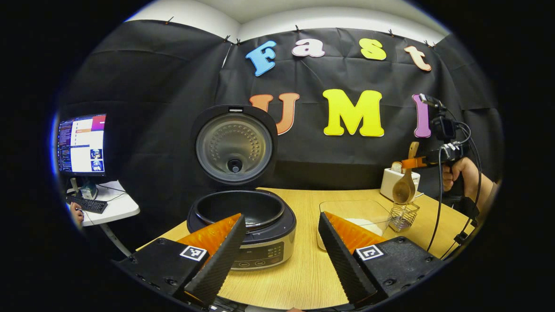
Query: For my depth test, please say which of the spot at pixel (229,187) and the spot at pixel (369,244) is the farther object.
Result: spot at pixel (229,187)
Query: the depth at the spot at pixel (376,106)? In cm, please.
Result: 60.7
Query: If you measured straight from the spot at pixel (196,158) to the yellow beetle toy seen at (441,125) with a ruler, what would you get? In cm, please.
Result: not in frame
